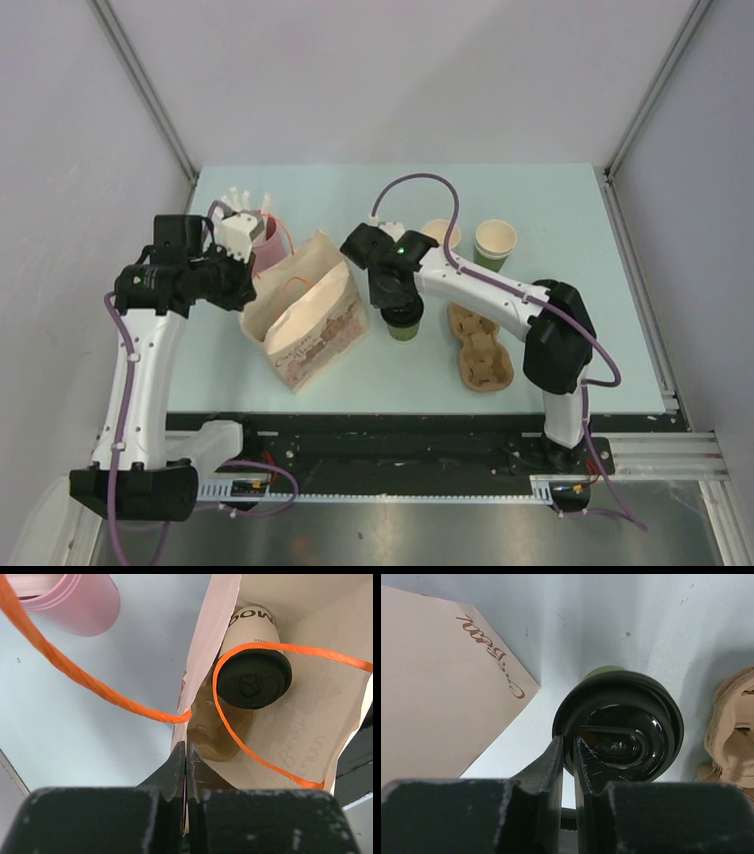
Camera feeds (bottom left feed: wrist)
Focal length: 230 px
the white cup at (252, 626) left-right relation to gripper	right
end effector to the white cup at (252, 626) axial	175 mm
